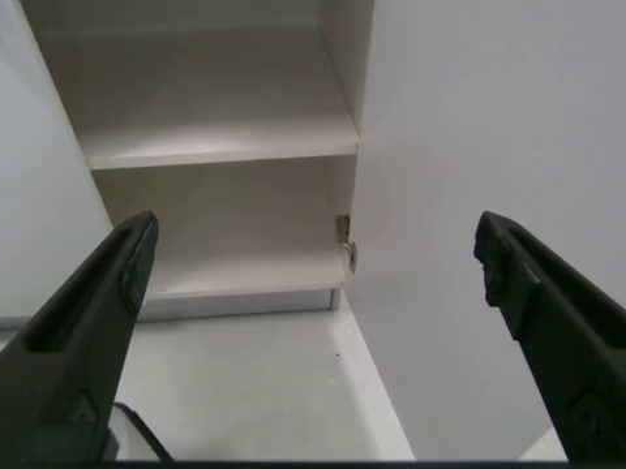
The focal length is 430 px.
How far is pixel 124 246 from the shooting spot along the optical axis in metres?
0.10

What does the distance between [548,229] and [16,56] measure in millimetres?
518

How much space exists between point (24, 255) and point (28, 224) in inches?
2.85

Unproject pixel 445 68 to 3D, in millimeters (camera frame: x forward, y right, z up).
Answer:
(351, 107, 135)

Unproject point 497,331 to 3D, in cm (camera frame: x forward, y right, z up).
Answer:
(34.0, 14.3, -7.6)

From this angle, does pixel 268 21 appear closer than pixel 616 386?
No

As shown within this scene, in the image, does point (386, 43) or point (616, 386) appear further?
point (386, 43)

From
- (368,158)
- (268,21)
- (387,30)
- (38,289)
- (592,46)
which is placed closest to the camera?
(592,46)

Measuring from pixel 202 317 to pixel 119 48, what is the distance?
54.6 centimetres

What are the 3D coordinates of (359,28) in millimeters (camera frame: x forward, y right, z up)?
(530, 56, 257)

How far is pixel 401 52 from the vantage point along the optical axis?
1.372 ft

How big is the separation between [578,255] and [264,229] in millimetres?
622

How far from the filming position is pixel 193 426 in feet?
2.29

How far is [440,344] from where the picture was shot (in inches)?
17.38

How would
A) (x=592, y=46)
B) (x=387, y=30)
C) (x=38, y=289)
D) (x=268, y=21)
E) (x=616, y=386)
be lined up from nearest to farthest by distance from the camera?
(x=616, y=386) → (x=592, y=46) → (x=387, y=30) → (x=38, y=289) → (x=268, y=21)

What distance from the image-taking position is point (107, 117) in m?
0.61

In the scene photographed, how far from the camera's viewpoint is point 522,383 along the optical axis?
325mm

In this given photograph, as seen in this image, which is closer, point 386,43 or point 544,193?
point 544,193

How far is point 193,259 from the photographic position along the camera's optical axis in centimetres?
78.1

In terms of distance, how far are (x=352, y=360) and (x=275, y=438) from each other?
191mm

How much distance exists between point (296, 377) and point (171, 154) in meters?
0.45

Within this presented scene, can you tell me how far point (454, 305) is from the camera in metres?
0.40

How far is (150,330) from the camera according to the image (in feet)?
2.69
